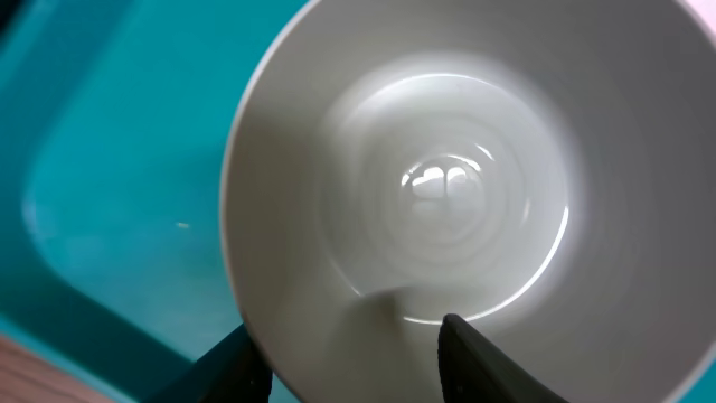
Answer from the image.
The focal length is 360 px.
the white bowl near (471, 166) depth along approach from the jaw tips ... 36 mm
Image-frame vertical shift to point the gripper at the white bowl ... up
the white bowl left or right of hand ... right
